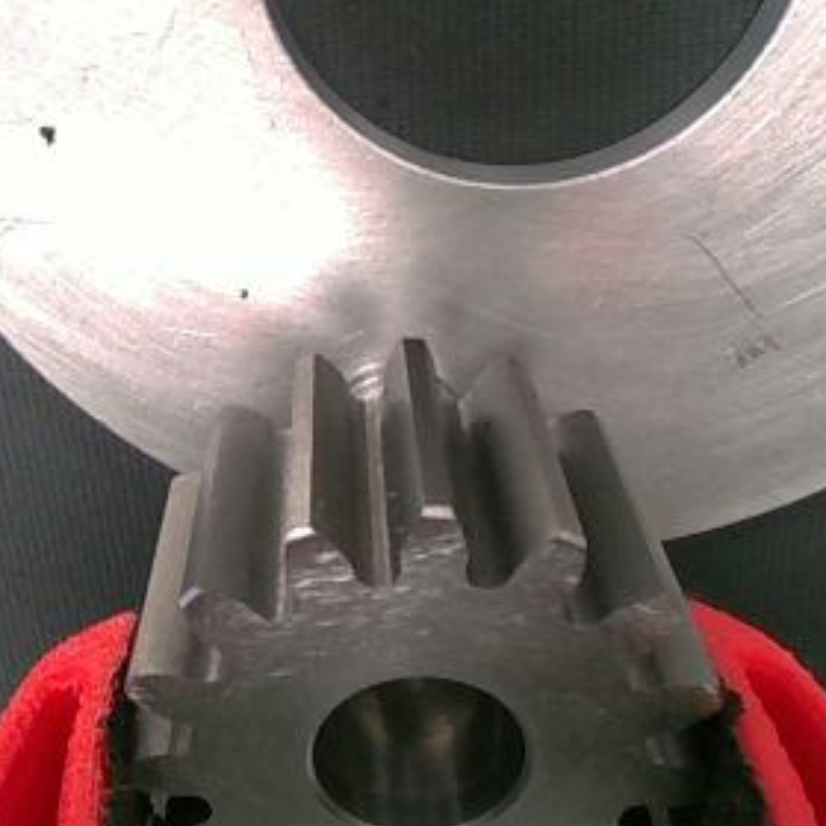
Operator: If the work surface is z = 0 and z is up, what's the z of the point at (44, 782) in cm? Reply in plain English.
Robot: Relative to the work surface, the height of the point at (44, 782) is 5.7 centimetres.
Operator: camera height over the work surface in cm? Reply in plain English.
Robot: The camera is 11.6 centimetres above the work surface.
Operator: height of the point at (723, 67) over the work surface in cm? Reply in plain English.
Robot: Relative to the work surface, the height of the point at (723, 67) is 0.0 centimetres.
